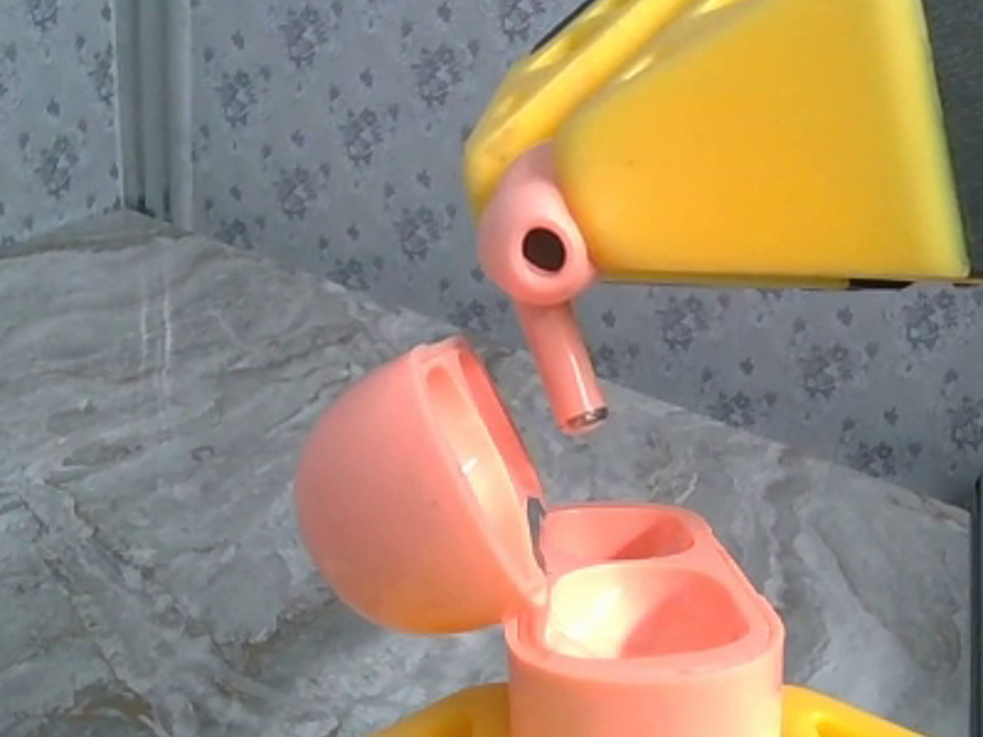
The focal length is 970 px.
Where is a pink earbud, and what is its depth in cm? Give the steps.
Location: (530, 240)
Edges: (503, 175), (597, 422)
Apparent span = sqrt((597 - 503)^2 + (422 - 175)^2) = 264 px
Real span: about 2.8 cm
Depth = focal length * real span / apparent span = 970 * 2.8 / 264 = 10.3 cm
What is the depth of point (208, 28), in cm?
77.7
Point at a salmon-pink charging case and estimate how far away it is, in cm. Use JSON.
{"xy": [405, 467], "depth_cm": 6.4}
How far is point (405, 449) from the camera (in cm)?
6.4
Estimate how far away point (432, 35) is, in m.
0.72
